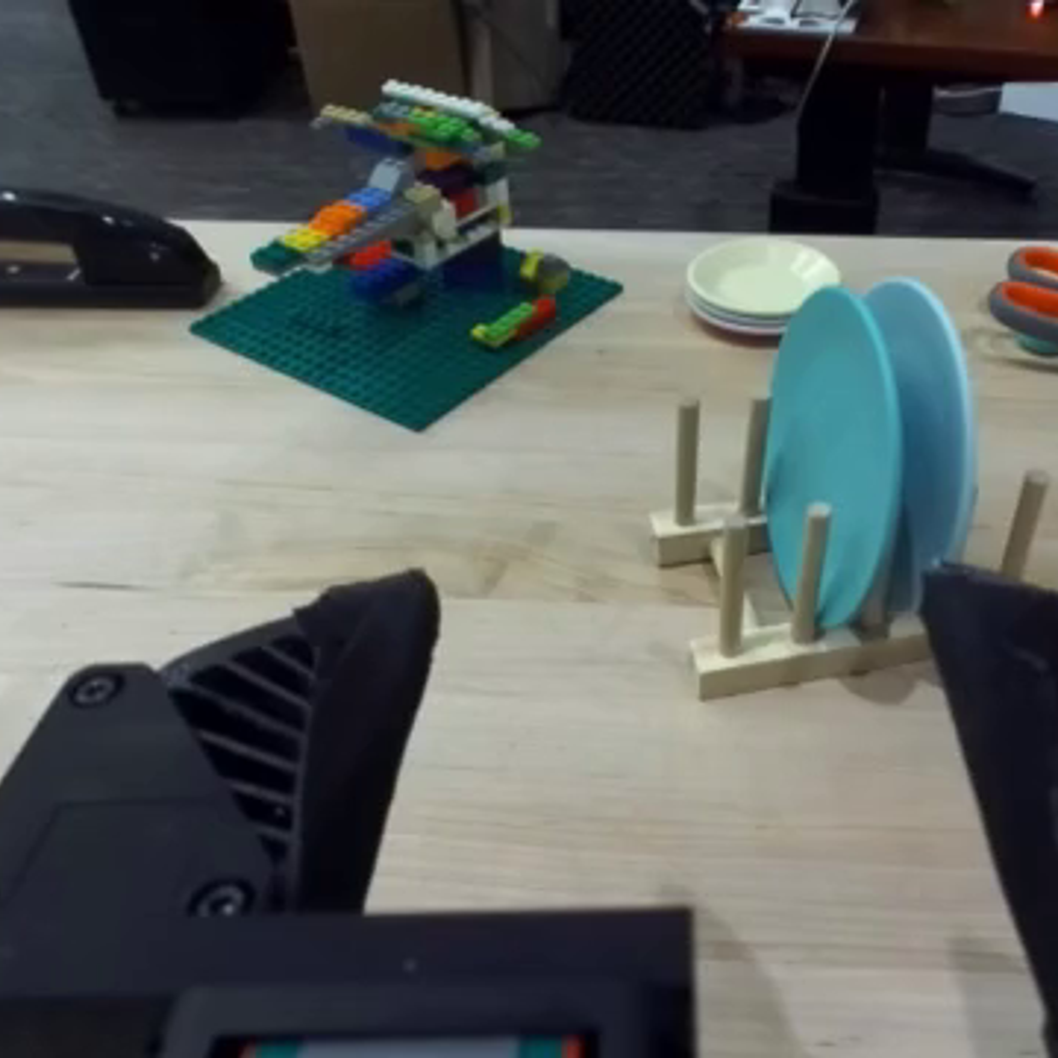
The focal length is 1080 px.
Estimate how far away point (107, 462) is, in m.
0.468
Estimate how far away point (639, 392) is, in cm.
51.2
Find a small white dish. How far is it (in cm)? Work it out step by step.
Pixel: (756, 277)
Edges: (689, 277), (839, 277)
Size in pixels = 839 - 689 = 150 px
Real size ~ 7.8 cm
Depth = focal length * real size / size in pixels = 1080 * 7.8 / 150 = 56.2 cm
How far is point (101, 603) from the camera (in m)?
0.403
